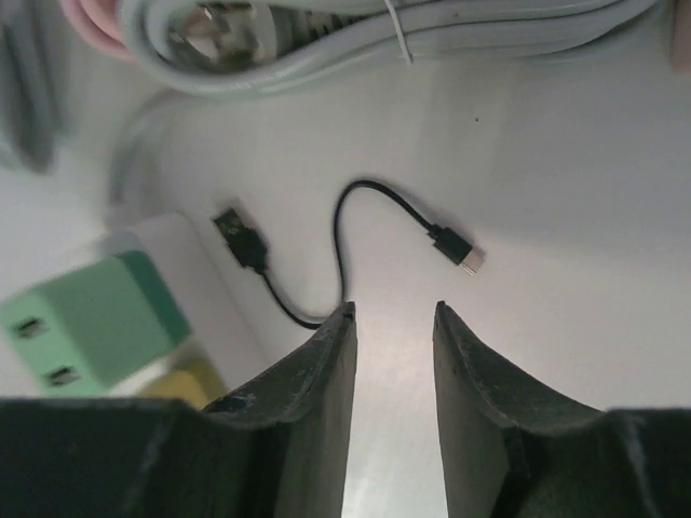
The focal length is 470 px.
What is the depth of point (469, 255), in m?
0.19
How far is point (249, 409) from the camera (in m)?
0.07
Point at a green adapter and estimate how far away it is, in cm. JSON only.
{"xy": [95, 323], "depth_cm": 15.0}
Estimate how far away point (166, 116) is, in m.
0.20
